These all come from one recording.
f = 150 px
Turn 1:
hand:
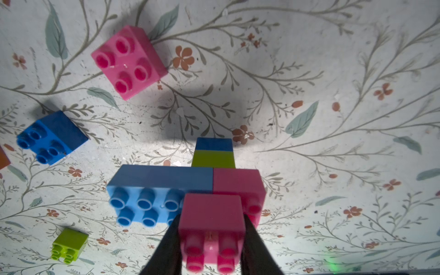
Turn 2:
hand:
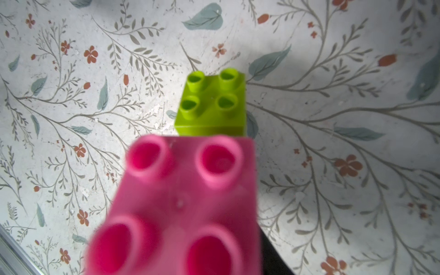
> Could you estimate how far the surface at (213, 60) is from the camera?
126 mm.
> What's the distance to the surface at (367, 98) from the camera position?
104 mm.
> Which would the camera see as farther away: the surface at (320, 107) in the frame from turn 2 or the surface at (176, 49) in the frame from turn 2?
The surface at (176, 49) in the frame from turn 2.
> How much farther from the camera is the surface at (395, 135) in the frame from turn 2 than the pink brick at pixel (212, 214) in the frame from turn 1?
23 mm.
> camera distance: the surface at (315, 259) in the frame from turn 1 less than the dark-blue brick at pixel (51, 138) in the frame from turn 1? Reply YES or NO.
NO.
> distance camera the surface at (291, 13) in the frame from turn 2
110 mm.
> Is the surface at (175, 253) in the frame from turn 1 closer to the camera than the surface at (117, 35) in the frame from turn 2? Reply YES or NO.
YES.
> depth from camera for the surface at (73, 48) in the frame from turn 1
111 mm.
